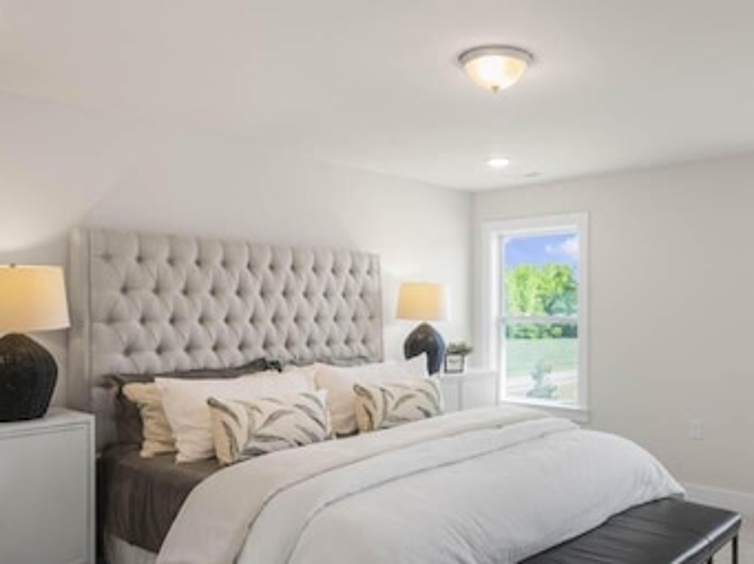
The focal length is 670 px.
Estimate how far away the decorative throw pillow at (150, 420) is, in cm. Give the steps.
Opposite edges: (137, 381), (159, 455)
Actual span ≈ 35.5 cm
Apparent span = sqrt((159 - 137)^2 + (455 - 381)^2) = 77 px
Depth = focal length * actual span / apparent span = 670 * 35.5 / 77 = 308.9 cm
